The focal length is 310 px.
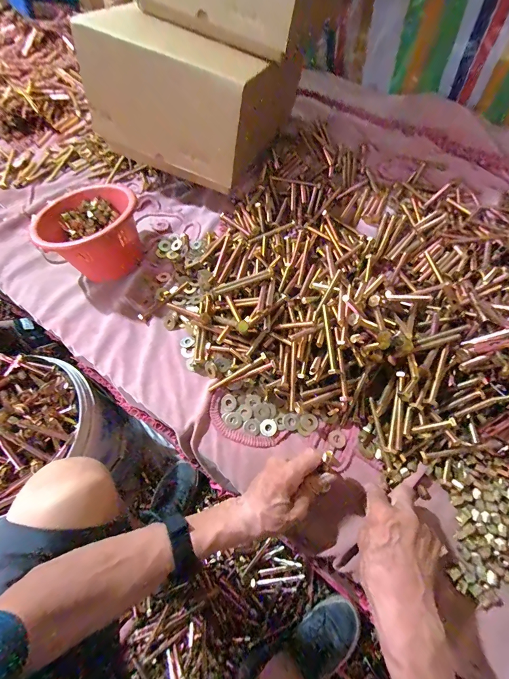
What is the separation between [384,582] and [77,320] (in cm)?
58.6

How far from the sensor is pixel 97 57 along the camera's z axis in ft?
1.765

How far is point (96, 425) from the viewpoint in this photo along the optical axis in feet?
2.120

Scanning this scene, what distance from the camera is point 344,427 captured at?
0.457 metres

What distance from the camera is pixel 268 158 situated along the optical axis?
0.681 metres

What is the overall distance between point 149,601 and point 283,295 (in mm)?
729

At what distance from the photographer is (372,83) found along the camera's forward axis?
805 mm

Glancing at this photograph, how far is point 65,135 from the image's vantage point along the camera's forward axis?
81.7 centimetres

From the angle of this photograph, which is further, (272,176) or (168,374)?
(272,176)

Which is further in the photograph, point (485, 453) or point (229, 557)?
point (229, 557)

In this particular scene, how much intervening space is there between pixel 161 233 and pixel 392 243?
0.462 metres

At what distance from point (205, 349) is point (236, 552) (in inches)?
19.34

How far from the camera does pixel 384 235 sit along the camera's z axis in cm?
59.4

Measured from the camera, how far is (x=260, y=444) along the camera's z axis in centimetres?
44.8

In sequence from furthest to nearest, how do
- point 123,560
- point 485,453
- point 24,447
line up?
1. point 24,447
2. point 485,453
3. point 123,560

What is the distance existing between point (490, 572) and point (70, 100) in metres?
1.301

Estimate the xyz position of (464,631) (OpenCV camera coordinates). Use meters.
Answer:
(0.246, 0.342, 0.359)

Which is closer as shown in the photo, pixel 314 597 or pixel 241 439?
pixel 241 439

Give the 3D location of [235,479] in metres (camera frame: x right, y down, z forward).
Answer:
(-0.027, 0.198, 0.435)

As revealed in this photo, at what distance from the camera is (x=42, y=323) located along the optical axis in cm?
56.7

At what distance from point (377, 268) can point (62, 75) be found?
1.007 m

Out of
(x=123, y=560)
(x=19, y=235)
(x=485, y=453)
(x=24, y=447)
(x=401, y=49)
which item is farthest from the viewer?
(x=401, y=49)

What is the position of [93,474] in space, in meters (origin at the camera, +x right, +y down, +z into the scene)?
(-0.196, 0.164, 0.373)
